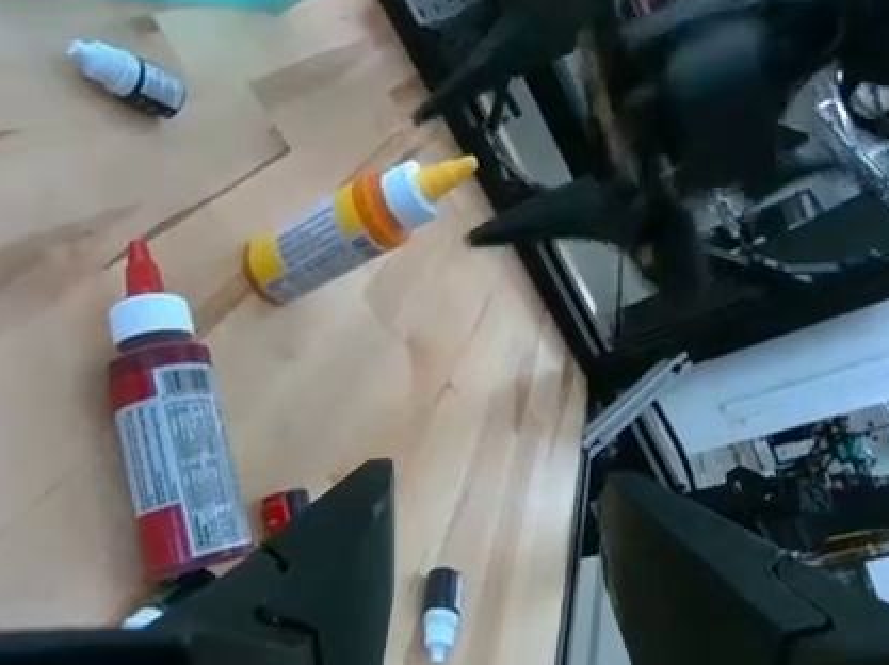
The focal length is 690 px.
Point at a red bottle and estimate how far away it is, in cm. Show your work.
Position in the image: (165, 442)
Opposite edges: (114, 418), (219, 397)
Size in the image = √((219 - 114)² + (418 - 397)²) = 107 px
Actual size ≈ 3.4 cm
Distance = focal length × actual size / size in the image = 690 × 3.4 / 107 = 21.9 cm
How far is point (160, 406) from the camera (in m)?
0.223
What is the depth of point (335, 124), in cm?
44.1
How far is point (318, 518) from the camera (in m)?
0.083
